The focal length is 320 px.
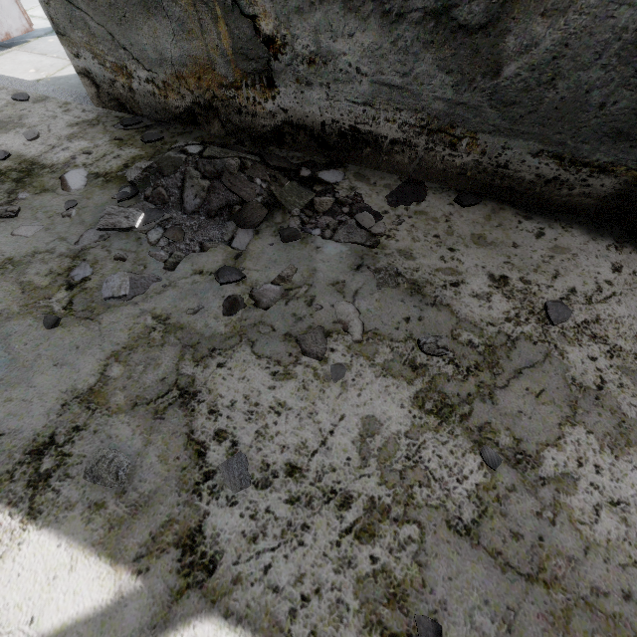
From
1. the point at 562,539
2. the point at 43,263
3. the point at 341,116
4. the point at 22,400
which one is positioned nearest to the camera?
the point at 562,539

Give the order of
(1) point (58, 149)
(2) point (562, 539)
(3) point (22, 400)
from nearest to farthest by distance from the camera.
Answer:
(2) point (562, 539) < (3) point (22, 400) < (1) point (58, 149)

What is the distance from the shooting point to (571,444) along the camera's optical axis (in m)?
1.58

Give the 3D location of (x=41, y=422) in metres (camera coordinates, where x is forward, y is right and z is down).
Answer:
(1.60, -1.39, 0.52)

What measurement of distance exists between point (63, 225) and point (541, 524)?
3.40 metres

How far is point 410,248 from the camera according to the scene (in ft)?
7.43

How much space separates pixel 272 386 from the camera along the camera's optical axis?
171cm

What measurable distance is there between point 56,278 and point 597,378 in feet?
10.9

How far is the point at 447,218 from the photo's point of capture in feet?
7.98

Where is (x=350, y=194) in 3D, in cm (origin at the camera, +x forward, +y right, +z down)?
(257, 26, -100)

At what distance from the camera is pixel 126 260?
2.17 m

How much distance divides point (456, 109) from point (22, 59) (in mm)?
5378

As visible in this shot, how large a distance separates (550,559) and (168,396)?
6.21ft

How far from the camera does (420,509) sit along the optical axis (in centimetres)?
142

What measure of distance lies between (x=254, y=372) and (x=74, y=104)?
363 centimetres

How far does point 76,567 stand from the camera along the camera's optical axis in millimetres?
1299

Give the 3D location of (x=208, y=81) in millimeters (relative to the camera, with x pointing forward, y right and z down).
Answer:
(2625, -906, -1956)

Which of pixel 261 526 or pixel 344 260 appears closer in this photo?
pixel 261 526

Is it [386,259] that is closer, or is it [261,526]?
[261,526]

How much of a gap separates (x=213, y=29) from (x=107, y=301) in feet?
6.84

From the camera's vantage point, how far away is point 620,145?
2.03 metres

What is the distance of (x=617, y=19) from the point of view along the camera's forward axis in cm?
163

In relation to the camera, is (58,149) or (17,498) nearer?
(17,498)
